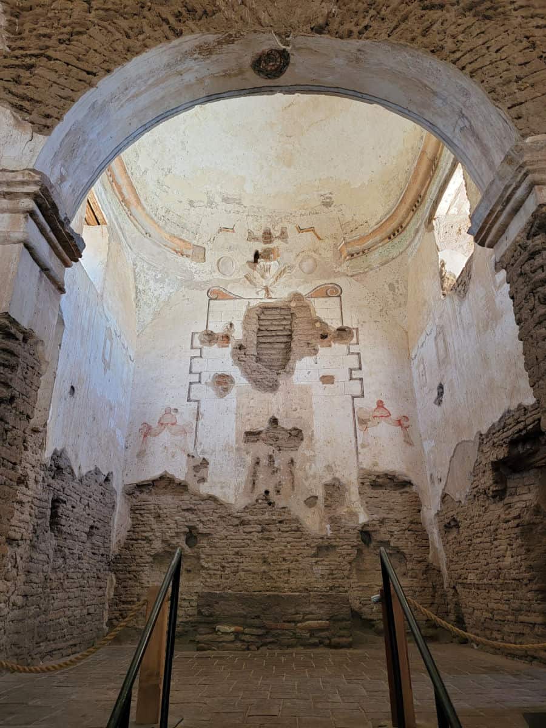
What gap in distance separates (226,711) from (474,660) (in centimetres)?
339

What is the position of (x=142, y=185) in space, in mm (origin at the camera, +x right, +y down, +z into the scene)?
(-2270, -3106, 9320)

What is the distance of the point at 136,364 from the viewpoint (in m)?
9.40

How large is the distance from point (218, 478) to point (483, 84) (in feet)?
21.4

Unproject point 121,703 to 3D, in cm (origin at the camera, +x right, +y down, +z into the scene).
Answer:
(-53, 117, 185)

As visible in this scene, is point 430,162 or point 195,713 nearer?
point 195,713

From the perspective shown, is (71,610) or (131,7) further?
(71,610)

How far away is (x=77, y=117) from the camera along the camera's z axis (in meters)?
3.89

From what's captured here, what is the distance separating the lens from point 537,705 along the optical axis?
352cm

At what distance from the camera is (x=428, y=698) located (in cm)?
384

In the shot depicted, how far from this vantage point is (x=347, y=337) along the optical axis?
9500 mm

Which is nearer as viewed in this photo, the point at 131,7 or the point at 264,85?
the point at 131,7

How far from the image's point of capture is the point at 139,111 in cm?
444

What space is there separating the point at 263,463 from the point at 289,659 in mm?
2999

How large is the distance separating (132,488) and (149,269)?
3838mm

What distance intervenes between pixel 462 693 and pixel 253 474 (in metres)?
4.86

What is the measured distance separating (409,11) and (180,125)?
20.9ft

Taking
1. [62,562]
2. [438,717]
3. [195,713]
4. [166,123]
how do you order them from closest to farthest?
[438,717], [195,713], [62,562], [166,123]

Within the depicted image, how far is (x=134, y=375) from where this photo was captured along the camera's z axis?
9328 mm

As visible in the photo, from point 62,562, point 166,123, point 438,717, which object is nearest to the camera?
point 438,717

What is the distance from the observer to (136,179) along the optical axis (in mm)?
9133

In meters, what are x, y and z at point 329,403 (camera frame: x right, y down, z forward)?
(0.95, 0.67, 8.96)

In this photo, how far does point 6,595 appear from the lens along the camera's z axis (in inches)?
199
